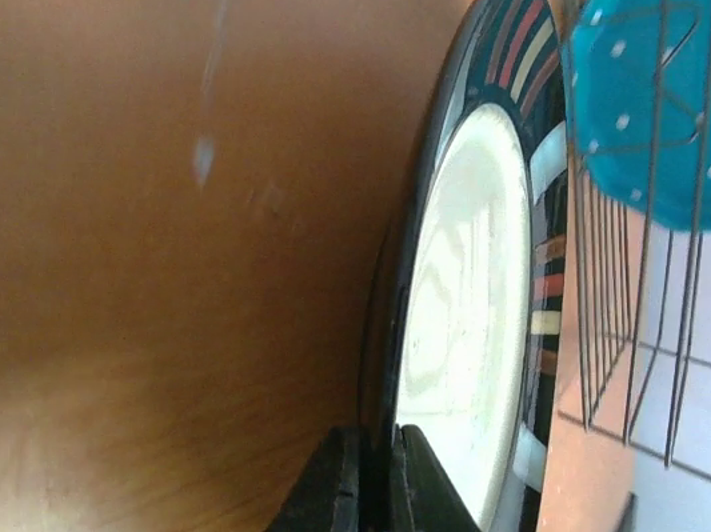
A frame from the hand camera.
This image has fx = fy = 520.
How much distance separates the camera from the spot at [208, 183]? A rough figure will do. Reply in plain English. 12 centimetres.
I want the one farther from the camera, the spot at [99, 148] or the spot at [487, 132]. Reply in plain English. The spot at [487, 132], by depth.
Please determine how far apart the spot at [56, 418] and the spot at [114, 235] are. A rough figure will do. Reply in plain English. I get 3 centimetres.
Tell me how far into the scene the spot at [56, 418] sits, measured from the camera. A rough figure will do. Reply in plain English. I'd say 9 centimetres.
